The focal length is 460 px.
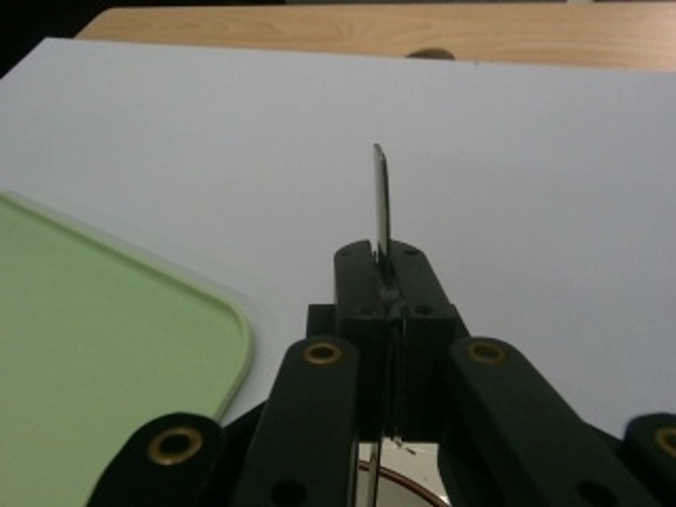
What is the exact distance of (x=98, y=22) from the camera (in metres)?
0.640

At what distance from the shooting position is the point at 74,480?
0.795 feet

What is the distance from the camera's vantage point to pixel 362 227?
273 millimetres

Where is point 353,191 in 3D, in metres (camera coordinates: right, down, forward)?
(0.010, -0.039, 0.290)

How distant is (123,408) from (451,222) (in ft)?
0.690

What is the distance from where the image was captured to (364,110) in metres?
0.328

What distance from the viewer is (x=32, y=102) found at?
1.685ft

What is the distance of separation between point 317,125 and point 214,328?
164 millimetres

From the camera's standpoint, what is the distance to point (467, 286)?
0.233m

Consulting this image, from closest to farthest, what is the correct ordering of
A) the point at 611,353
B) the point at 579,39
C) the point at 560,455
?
the point at 560,455 → the point at 611,353 → the point at 579,39

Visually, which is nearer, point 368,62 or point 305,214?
point 305,214

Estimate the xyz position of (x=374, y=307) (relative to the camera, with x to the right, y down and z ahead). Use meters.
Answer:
(0.007, 0.010, 0.084)

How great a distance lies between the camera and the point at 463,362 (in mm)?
71

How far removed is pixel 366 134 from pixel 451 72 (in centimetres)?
7.4

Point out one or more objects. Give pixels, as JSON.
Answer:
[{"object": "handle", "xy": [381, 212]}]

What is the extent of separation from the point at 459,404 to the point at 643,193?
0.216 meters

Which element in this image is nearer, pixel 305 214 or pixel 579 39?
pixel 305 214

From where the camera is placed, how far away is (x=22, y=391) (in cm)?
28.7
